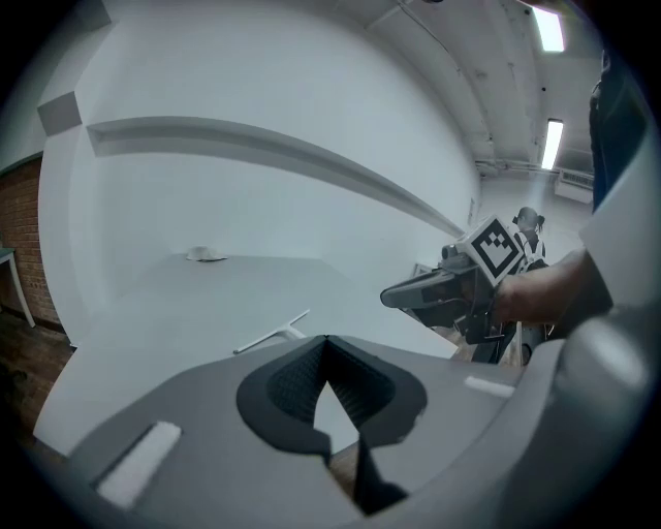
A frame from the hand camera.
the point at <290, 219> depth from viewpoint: 101.1 centimetres
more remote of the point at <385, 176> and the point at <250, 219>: The point at <385, 176>
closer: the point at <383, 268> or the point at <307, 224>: The point at <307, 224>
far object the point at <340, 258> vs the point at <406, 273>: The point at <406, 273>
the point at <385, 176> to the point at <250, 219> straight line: 104.7 centimetres
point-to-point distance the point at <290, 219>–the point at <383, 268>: 111.7 centimetres
